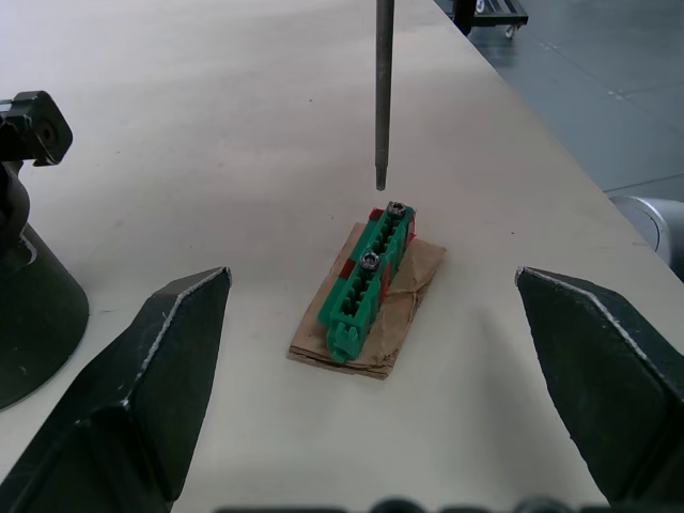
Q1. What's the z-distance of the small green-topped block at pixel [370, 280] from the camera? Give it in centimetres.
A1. Roughly 10.9 cm.

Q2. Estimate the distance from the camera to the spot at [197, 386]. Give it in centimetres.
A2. Roughly 7.6 cm.

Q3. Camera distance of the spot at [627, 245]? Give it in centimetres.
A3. Roughly 13.1 cm.

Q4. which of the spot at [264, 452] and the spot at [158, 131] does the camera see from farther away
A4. The spot at [158, 131].

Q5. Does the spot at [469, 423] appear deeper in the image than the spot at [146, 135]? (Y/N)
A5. N.

